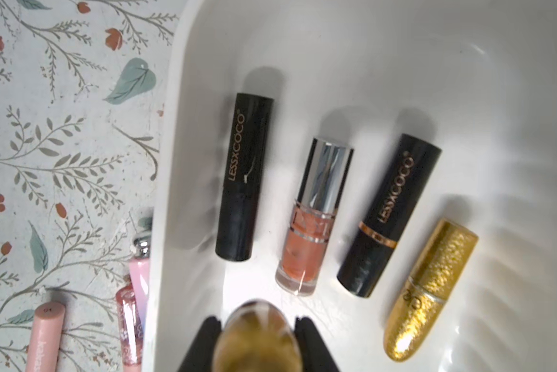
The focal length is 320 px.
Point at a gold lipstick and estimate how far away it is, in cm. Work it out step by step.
Pixel: (434, 275)
Endpoints: (392, 359), (459, 225)
Size in the image = √((459 − 392)² + (359 − 225)²) = 150 px
Actual size ≈ 7.4 cm
Distance = focal length × actual size ÷ size in the image = 320 × 7.4 ÷ 150 = 15.8 cm
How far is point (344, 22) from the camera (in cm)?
16.3
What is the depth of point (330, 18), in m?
0.16
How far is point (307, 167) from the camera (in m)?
0.16
